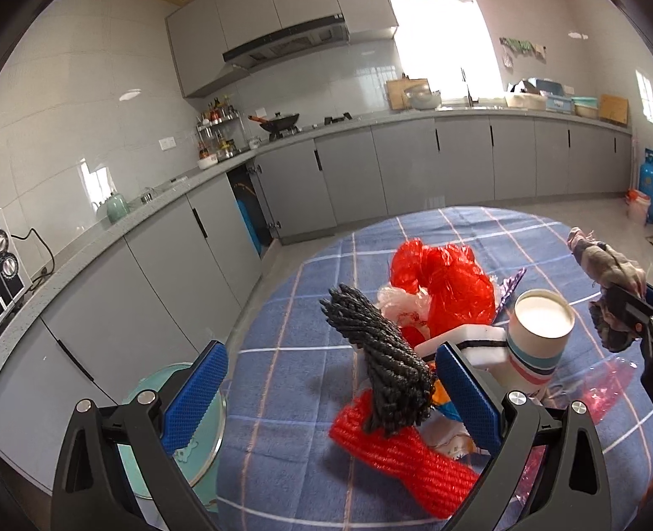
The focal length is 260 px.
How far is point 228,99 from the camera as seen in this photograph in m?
1.908

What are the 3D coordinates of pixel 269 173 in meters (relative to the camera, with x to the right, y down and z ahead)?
(-0.406, -0.653, 1.725)

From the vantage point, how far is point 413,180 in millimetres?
1656

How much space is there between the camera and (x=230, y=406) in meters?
0.225

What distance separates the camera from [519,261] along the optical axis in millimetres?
301

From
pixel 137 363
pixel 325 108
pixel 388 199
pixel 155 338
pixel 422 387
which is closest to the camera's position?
pixel 422 387

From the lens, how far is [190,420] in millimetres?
70

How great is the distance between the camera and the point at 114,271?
59.4cm

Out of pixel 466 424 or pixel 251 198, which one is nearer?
pixel 466 424

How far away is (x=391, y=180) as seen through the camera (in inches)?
66.18

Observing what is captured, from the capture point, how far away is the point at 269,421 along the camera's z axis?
0.666 feet

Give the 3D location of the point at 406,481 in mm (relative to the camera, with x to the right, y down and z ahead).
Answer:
(46, 125, 106)

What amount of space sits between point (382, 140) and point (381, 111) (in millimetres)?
605

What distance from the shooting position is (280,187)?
1.780m

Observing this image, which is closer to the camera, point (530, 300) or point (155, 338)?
point (530, 300)

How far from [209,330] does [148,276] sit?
15.40 inches

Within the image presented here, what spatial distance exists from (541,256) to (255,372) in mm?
424

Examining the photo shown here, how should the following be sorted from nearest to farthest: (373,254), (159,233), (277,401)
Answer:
(277,401) → (373,254) → (159,233)

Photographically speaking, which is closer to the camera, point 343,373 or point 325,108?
point 343,373

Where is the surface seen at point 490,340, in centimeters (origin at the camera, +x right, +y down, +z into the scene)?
(10.9, 4.9, 14.3)

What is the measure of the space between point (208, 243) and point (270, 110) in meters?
1.521

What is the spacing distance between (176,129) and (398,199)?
1797mm

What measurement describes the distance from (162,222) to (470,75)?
250.0 centimetres
